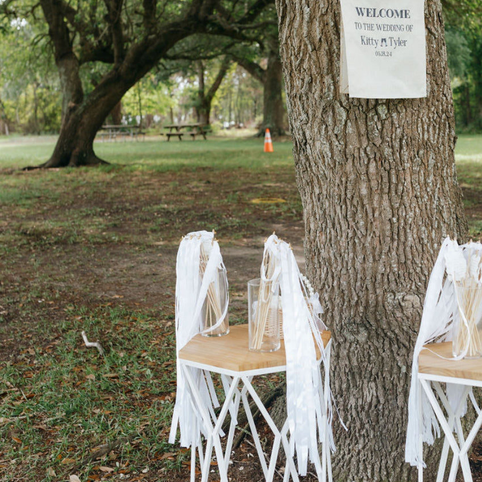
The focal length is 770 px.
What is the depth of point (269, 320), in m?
2.811
